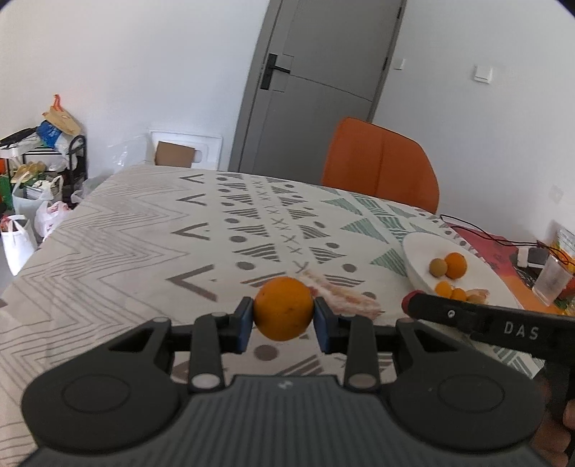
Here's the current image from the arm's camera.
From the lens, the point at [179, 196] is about 0.356 m away.
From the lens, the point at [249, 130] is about 1.559 m away.
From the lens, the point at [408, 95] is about 1.308 m away.
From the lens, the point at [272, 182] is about 0.486 m away.
